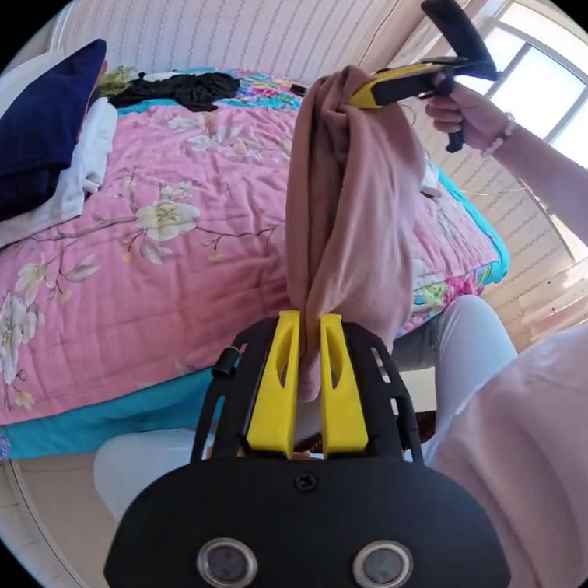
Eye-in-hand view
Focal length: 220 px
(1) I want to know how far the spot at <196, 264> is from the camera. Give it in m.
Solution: 0.289 metres
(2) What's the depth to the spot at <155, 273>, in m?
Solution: 0.263 metres
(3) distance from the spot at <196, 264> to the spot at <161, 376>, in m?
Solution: 0.153 metres
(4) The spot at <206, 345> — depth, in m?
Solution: 0.252 metres
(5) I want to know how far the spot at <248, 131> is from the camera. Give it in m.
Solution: 0.539 metres
